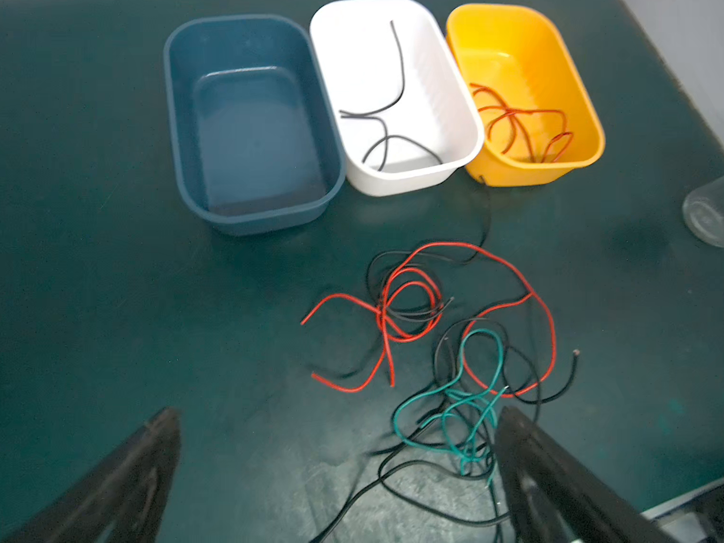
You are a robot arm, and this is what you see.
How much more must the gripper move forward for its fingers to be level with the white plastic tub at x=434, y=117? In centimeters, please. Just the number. 39.7
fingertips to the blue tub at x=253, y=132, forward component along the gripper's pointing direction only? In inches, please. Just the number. 14.0
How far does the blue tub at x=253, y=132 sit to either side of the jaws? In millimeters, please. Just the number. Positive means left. 96
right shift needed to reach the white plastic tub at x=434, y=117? yes
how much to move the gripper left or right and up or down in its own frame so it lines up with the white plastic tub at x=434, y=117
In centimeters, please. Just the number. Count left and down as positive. (-14.0, -4.0)
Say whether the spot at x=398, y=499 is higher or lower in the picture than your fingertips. lower
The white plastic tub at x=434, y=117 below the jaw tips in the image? no
